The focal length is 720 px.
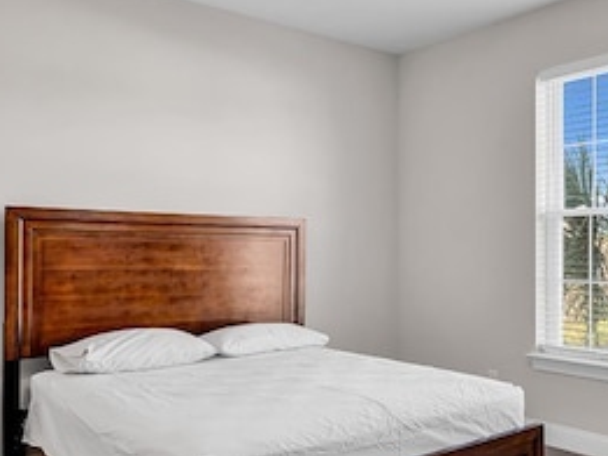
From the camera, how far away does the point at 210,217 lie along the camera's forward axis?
14.1ft

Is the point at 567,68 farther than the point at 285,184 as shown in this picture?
No

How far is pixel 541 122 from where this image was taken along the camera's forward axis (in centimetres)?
413

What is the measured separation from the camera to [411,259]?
5065 mm

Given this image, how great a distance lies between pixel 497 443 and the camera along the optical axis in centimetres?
272

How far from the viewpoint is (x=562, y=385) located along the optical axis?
388 cm

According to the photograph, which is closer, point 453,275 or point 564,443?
point 564,443

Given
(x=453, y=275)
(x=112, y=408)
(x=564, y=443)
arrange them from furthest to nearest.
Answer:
(x=453, y=275)
(x=564, y=443)
(x=112, y=408)

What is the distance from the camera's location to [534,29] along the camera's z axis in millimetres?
4155

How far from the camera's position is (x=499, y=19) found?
4366 millimetres

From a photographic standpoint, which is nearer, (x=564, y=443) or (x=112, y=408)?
(x=112, y=408)

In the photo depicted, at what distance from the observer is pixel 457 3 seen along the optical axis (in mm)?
4142

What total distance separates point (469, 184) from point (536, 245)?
0.70m

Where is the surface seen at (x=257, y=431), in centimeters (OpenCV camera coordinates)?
(-13, 64, 228)

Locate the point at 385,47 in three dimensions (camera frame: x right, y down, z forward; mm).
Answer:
(599, -1268, 5109)

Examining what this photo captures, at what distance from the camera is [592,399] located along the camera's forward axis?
12.1 feet

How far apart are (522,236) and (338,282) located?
1362 millimetres

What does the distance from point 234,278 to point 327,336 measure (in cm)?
70

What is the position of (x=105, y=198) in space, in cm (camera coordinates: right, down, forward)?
(-102, -14, 416)

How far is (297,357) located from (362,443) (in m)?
1.43

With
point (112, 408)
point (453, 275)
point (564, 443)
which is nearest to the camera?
point (112, 408)

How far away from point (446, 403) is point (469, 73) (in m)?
2.65

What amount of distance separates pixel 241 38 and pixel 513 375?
2.66 meters
